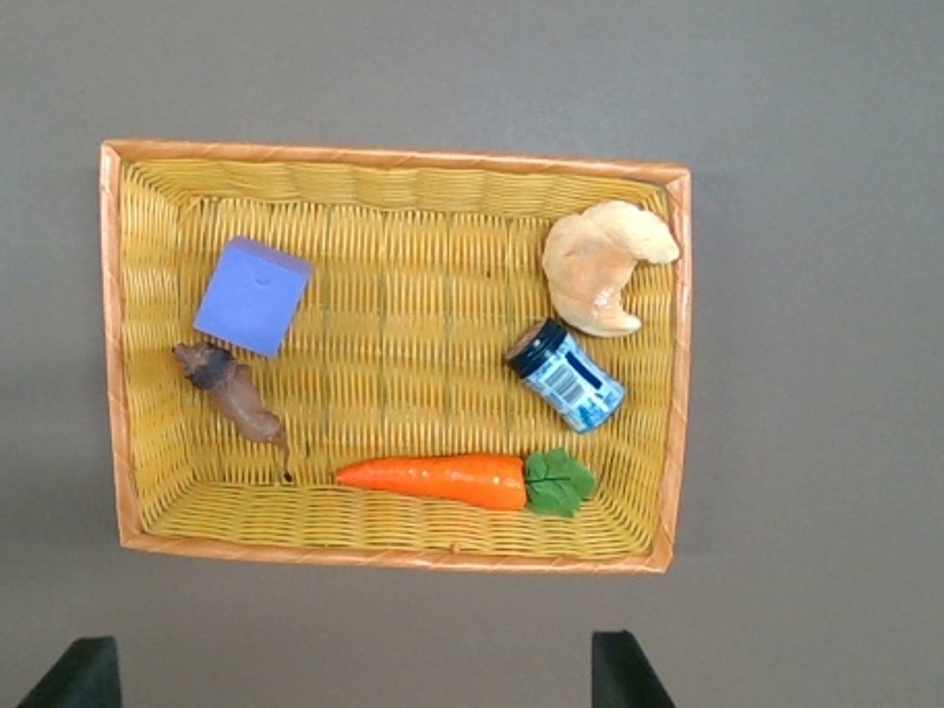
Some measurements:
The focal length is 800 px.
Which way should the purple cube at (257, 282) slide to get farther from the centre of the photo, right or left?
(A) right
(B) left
(B) left
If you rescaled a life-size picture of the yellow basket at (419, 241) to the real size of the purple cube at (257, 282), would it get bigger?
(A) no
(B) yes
(A) no
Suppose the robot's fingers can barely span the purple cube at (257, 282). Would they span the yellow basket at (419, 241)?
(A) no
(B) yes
(A) no
